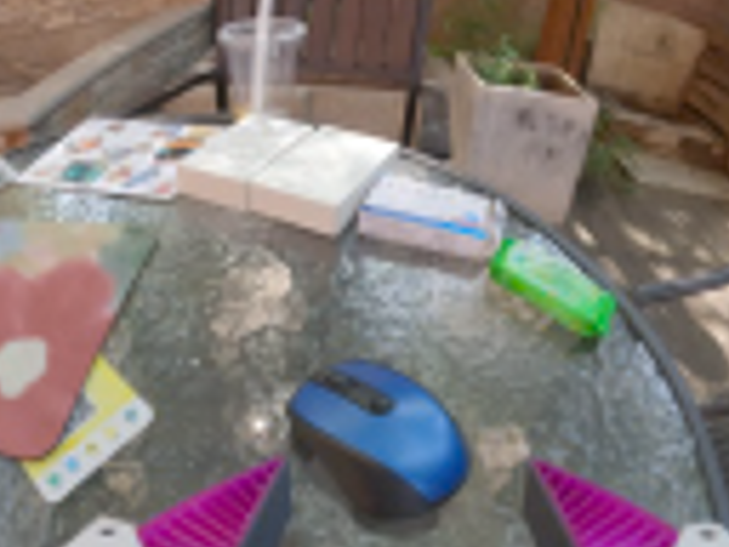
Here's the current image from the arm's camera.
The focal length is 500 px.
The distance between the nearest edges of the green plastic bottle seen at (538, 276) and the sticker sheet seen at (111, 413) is 9.0 inches.
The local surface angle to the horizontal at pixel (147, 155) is 2 deg.
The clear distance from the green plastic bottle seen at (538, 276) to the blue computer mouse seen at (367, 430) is 4.9 inches.
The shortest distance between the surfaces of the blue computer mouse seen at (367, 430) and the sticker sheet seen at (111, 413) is 3.0 inches.
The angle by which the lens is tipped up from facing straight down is 51 deg.
